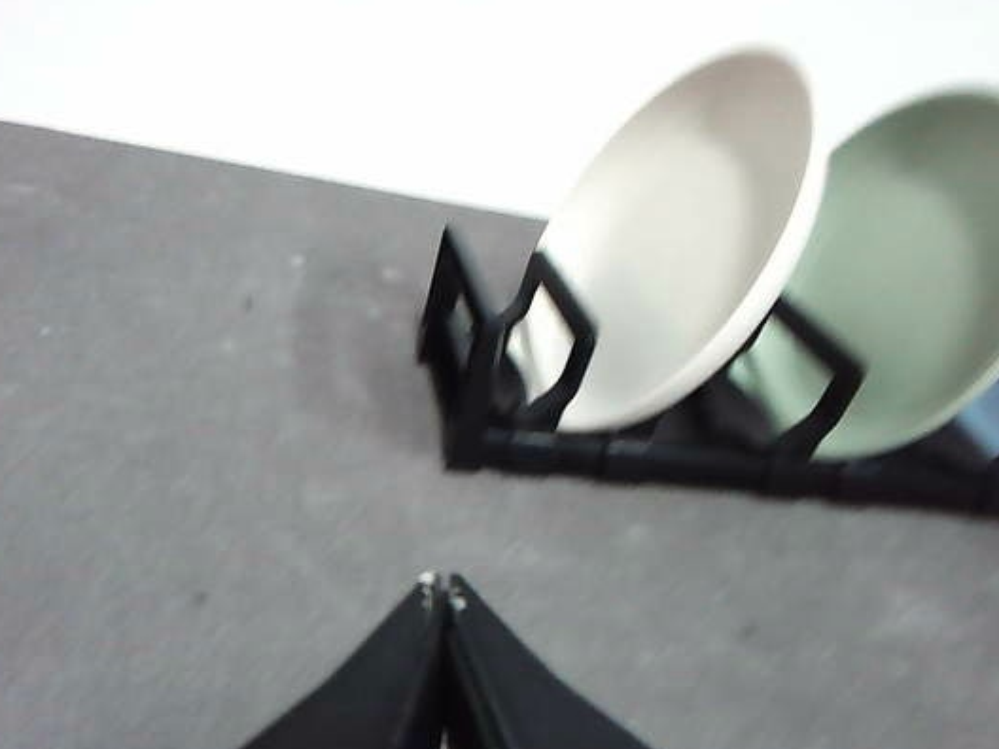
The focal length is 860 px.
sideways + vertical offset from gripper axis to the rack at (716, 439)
0.148 m right, then 0.096 m down
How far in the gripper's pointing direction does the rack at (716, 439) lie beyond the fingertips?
0.319 m
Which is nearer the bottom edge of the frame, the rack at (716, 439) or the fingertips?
the fingertips
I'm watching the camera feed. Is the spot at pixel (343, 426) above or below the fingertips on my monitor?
above
